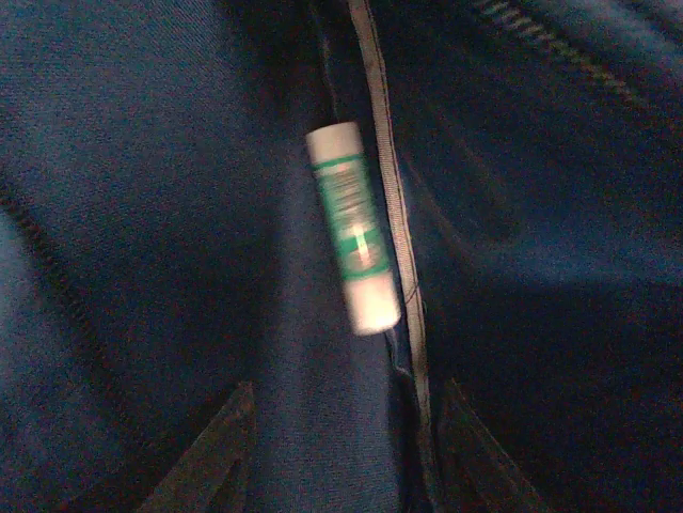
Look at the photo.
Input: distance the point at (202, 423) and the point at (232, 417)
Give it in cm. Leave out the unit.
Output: 0.8
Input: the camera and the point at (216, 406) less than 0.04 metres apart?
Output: no
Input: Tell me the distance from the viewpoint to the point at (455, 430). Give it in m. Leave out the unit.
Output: 0.081
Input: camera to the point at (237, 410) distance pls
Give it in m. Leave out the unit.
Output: 0.080
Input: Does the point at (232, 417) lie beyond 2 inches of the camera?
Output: yes
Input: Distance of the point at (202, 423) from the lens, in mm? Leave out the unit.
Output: 69
